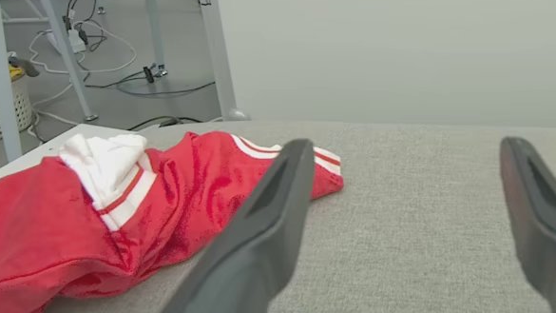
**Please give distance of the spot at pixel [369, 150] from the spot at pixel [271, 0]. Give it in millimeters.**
366

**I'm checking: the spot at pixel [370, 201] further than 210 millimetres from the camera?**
Yes

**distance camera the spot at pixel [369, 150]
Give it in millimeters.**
424

